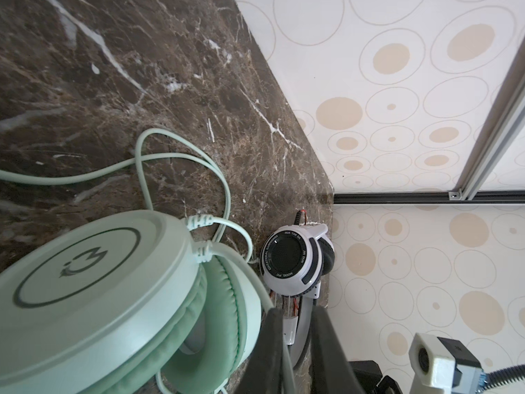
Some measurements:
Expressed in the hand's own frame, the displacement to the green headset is 7 cm left, 0 cm up and 0 cm forward.
